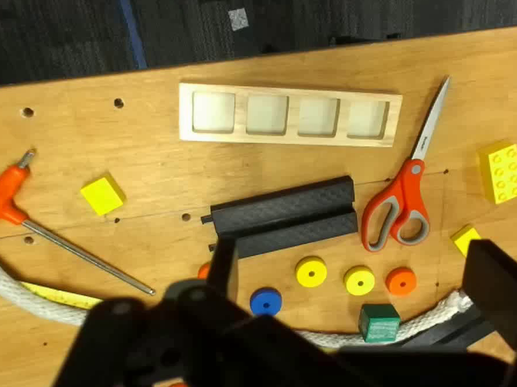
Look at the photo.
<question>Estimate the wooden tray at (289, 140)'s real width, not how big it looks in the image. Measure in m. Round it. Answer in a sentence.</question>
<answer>The breadth of the wooden tray at (289, 140) is about 0.05 m.</answer>
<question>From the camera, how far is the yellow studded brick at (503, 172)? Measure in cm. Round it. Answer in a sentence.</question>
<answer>Along the camera's viewing axis, the yellow studded brick at (503, 172) is 46 cm out.</answer>
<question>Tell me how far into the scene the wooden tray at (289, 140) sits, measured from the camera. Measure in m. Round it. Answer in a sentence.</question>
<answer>The z-distance from the camera to the wooden tray at (289, 140) is 0.42 m.</answer>
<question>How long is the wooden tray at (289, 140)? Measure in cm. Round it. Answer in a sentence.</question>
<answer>The longest visible dimension of the wooden tray at (289, 140) is 21 cm.</answer>
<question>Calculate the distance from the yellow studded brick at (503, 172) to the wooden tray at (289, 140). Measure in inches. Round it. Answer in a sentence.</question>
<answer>The direct distance between the yellow studded brick at (503, 172) and the wooden tray at (289, 140) works out to 10 in.</answer>
